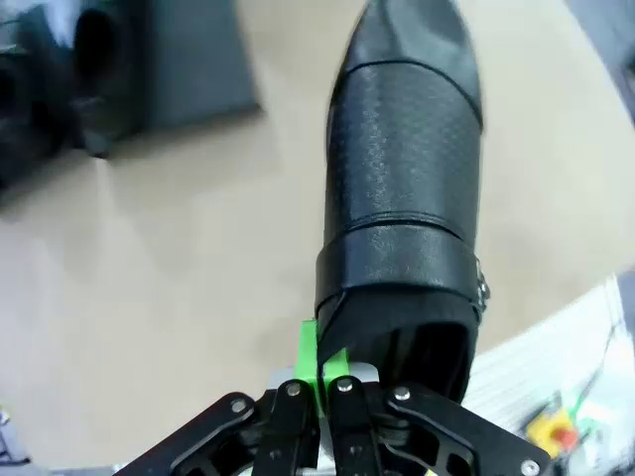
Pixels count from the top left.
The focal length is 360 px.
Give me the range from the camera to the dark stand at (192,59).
351 mm, roughly.
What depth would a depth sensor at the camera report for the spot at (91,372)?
374 mm or so.
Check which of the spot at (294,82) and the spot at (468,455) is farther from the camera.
The spot at (294,82), it's more distant.
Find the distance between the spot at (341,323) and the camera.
117 mm, roughly.
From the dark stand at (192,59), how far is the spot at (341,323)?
approx 361 mm
